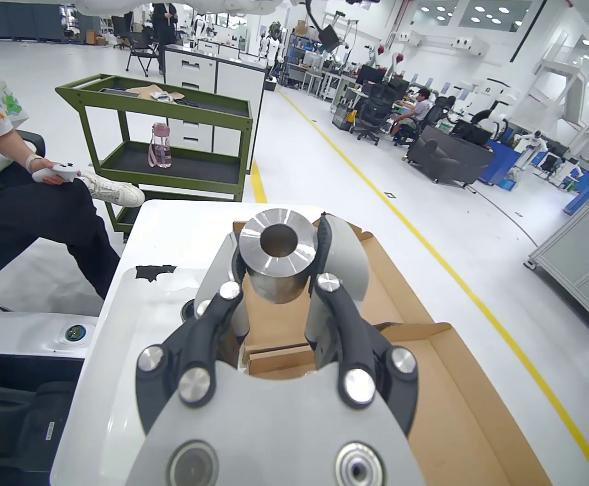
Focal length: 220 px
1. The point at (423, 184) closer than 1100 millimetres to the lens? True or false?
False
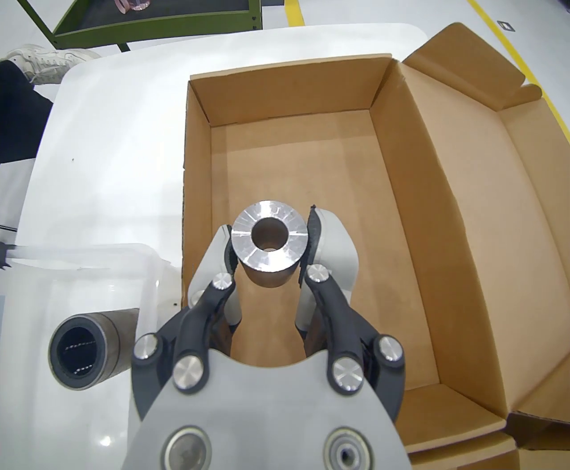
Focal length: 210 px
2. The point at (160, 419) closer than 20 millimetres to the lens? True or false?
False
